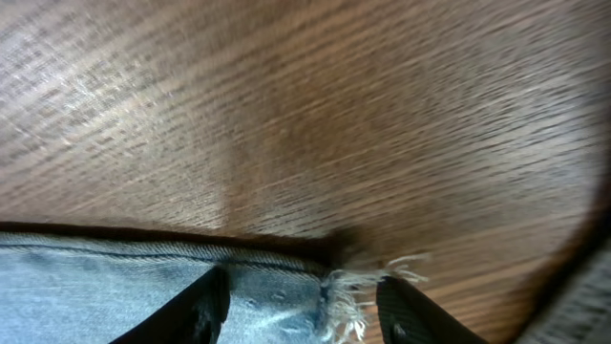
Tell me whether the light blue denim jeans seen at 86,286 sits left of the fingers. Yes
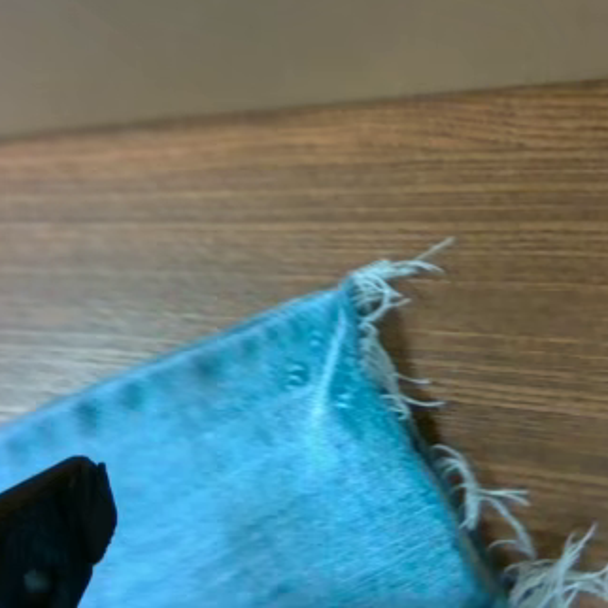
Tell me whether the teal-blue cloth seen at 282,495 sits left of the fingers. Yes
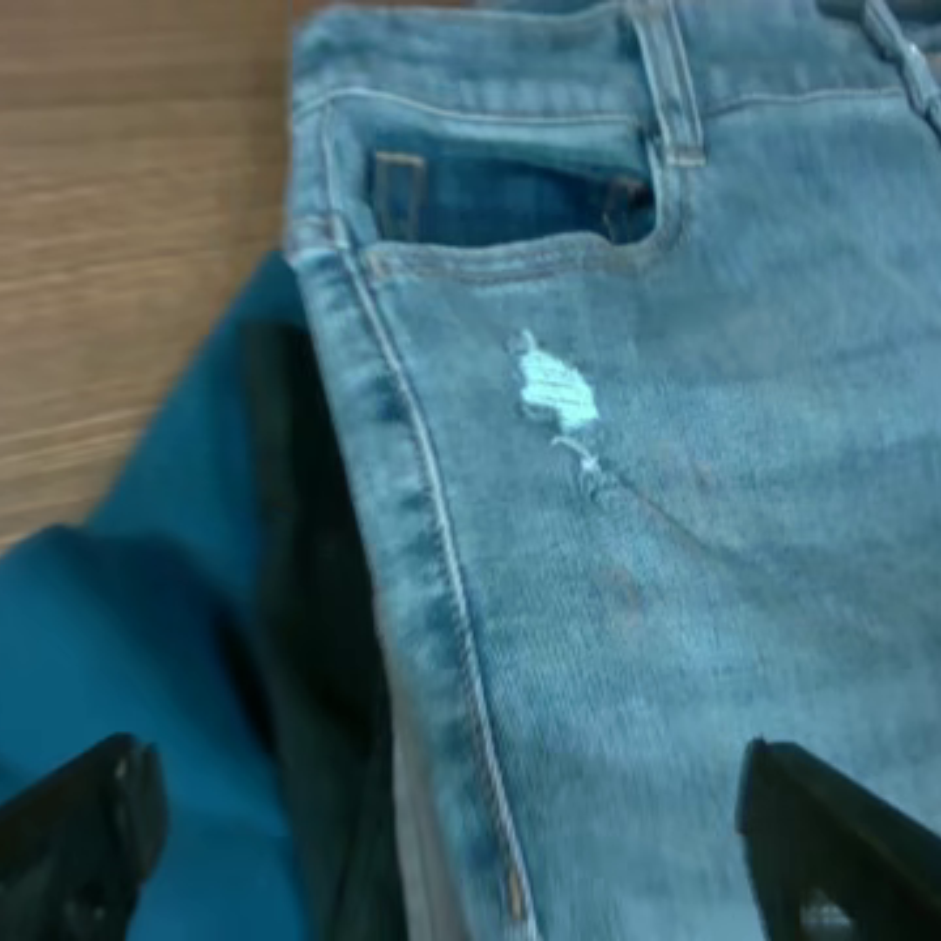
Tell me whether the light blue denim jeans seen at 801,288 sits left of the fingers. No
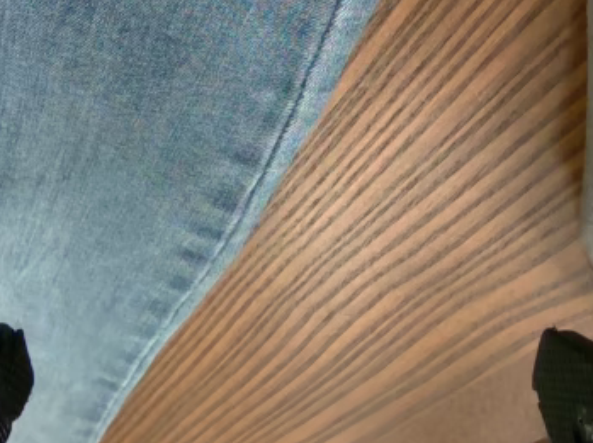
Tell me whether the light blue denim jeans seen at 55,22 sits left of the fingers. Yes
